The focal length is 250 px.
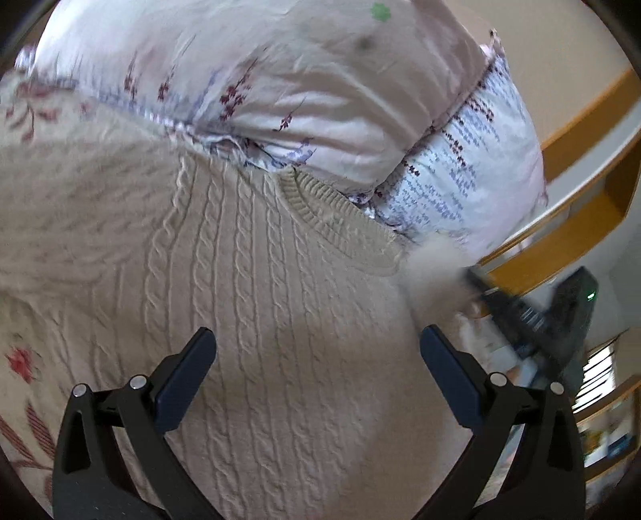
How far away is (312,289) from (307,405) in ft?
0.316

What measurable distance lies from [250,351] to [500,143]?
0.475m

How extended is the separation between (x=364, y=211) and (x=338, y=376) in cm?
24.5

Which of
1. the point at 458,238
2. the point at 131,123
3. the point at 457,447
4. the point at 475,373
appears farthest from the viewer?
the point at 458,238

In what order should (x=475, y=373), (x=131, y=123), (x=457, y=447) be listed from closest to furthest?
(x=475, y=373) → (x=131, y=123) → (x=457, y=447)

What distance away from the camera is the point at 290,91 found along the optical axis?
0.596 ft

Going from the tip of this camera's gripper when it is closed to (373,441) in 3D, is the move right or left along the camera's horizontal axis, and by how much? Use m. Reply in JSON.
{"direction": "right", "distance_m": 0.045}

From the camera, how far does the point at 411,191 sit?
1.178ft

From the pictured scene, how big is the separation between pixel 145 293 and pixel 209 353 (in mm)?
53

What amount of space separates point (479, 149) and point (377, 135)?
0.685 feet

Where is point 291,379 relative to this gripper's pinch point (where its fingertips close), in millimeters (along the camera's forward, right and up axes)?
(17, -18, -43)

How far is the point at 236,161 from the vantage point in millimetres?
229

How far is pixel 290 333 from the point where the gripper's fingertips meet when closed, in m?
0.046

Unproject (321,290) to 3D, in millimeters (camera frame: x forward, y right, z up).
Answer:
(214, 3, -25)

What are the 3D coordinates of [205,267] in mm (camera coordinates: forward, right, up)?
(148, -74, -4)

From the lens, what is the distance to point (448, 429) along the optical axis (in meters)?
0.240

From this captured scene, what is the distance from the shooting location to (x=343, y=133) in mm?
234

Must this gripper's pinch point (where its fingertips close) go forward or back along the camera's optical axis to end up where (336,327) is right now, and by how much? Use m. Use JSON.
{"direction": "forward", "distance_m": 0.073}

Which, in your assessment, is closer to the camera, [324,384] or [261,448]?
[261,448]

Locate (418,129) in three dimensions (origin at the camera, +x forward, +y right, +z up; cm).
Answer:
(28.1, 13.6, 18.1)

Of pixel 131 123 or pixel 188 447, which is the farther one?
pixel 131 123

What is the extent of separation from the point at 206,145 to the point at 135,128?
0.080 meters

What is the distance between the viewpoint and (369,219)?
34.1cm

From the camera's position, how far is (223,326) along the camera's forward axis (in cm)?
13.6

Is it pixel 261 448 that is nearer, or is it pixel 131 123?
pixel 261 448

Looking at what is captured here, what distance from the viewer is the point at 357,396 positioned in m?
0.177

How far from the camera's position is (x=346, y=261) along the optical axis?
0.264 m
